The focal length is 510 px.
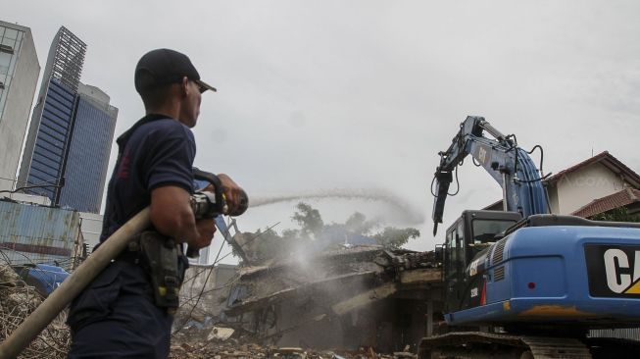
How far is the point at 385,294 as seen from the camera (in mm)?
15656

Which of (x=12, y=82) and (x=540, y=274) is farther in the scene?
(x=12, y=82)

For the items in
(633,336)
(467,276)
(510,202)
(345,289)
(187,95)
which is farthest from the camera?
(345,289)

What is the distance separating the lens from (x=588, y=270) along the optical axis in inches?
174

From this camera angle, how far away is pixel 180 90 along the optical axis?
201 cm

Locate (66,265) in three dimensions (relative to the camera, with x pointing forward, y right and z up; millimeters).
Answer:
(8953, -4437, -1499)

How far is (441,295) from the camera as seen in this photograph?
15.1 meters

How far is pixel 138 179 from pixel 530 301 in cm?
383

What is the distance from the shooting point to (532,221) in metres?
5.06

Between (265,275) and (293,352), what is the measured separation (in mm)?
4349

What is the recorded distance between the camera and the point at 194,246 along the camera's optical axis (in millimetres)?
1940

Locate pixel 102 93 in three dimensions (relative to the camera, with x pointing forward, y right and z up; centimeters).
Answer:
(7462, -3170, 1249)

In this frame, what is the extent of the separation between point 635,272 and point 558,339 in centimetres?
100

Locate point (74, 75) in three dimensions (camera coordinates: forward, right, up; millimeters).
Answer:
(70875, -33904, 14443)

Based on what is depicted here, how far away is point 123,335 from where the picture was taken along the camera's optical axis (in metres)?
1.59

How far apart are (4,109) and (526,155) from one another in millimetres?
34689

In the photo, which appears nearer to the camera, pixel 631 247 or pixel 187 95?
pixel 187 95

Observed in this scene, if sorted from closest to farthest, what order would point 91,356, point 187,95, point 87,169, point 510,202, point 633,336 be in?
1. point 91,356
2. point 187,95
3. point 510,202
4. point 633,336
5. point 87,169

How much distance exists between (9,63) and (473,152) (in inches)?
1340

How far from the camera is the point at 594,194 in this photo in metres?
24.0

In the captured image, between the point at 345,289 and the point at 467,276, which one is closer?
the point at 467,276

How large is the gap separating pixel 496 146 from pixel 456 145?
1.91 meters

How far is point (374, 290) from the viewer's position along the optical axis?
15.7 m
